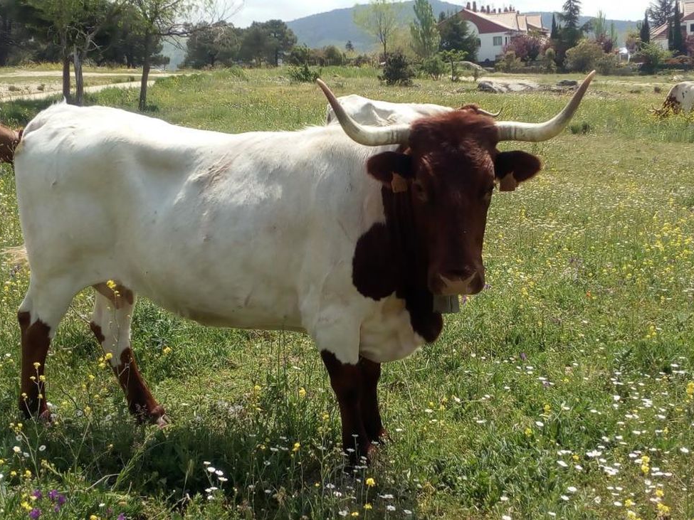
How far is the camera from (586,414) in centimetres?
509

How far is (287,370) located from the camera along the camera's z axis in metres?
6.21

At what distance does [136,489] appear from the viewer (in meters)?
4.45

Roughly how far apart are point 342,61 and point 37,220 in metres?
75.1

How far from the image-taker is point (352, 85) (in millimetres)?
45378

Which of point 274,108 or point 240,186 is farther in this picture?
point 274,108

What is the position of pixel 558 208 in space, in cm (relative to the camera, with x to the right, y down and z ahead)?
(338, -82, 1210)

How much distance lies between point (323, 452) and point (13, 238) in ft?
18.8

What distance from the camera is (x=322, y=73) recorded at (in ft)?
175

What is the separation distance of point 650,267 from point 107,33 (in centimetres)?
3162

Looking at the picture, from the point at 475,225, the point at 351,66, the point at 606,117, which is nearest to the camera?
the point at 475,225

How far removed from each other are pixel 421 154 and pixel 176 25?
30451mm

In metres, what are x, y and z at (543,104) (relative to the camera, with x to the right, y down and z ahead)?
(7.81, -6.19, 30.05)

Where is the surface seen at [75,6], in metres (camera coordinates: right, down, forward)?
(-9.46, -8.82, 26.70)

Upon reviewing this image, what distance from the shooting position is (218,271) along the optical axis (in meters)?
4.80

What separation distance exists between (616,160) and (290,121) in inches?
392

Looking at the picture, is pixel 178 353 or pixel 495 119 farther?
pixel 178 353

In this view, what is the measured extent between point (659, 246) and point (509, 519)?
582cm

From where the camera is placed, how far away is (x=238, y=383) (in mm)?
6060

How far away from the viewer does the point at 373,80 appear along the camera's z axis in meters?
50.6

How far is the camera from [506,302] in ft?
23.6

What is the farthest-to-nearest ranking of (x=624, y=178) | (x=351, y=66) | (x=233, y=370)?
(x=351, y=66), (x=624, y=178), (x=233, y=370)

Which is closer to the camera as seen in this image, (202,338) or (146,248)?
(146,248)
